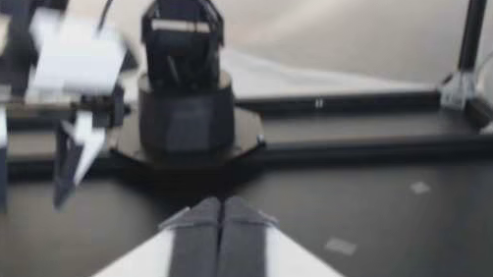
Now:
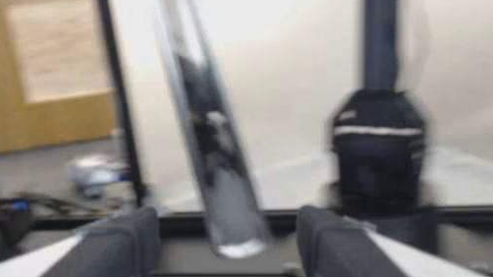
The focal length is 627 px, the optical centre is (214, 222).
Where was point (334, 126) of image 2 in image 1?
[144, 22]
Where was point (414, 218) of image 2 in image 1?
[210, 97]
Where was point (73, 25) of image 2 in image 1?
out of view
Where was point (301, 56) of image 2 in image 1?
out of view
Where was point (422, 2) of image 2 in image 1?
out of view
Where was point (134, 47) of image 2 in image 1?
out of view
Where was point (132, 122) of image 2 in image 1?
out of view
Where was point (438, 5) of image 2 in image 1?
out of view
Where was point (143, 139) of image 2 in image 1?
out of view
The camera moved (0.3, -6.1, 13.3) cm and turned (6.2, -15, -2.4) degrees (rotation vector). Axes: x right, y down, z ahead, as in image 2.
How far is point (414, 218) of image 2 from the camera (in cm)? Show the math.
Match in image 1: (210, 97)
Lens distortion: small
Without the rotation = (210, 97) rotated by (-6.2, 15, 2.4) degrees = (381, 167)
Parallax in y = 167 - 218 = -51 px
Pixels from centre = 167 - 222 = -55 px
Depth = (focal length * move down - pixels from centre * move ahead) / parallax = (627 * (-6.1) - (-55) * 13.3) / (-51) = (-3824.7 - (-731.5)) / (-51) = -3093.2 / (-51) = 60.7 cm
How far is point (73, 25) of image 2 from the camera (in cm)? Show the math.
Match in image 1: out of view, so can't triangulate
Depth ~ 427.6 cm
